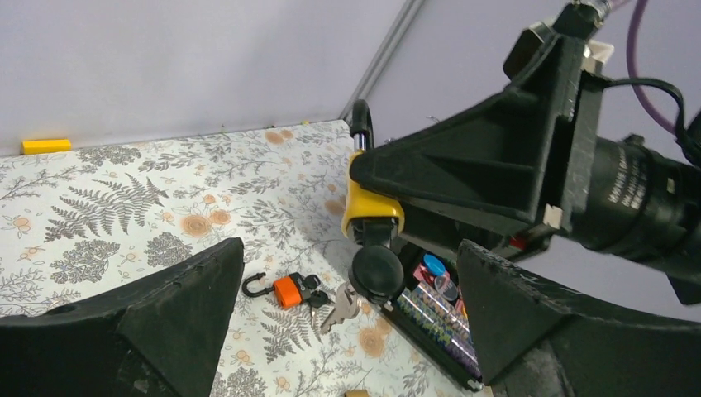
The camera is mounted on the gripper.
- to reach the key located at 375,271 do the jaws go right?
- yes
